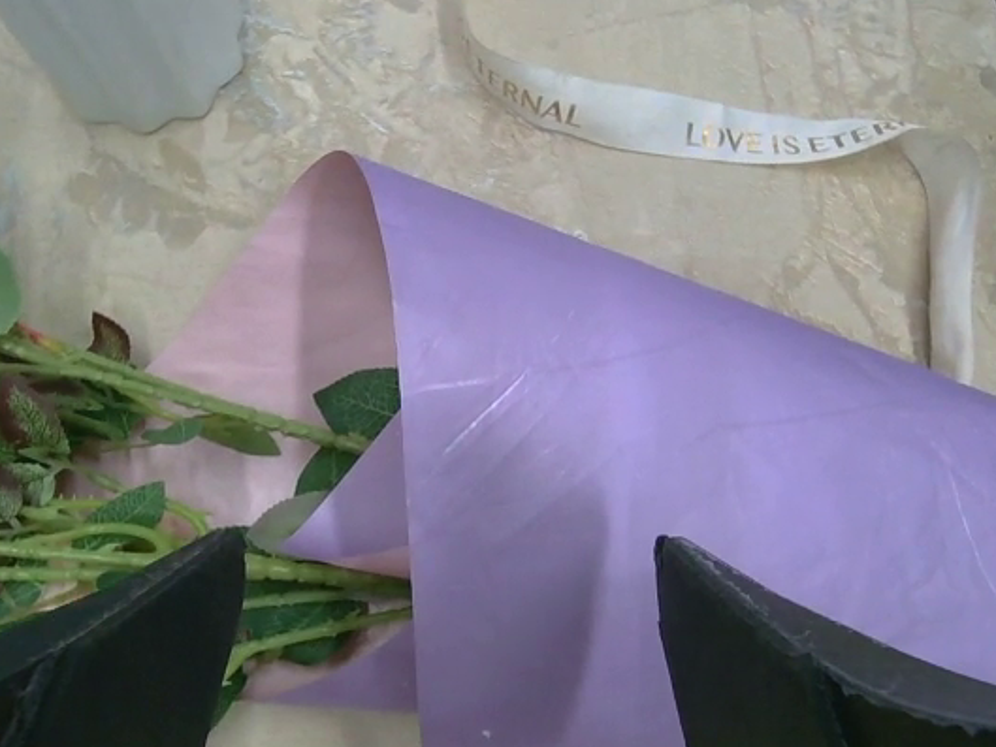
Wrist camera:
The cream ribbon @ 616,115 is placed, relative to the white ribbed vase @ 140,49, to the right in this shot.
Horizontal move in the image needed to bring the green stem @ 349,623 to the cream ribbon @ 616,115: right.
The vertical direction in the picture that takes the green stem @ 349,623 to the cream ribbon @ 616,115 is up.
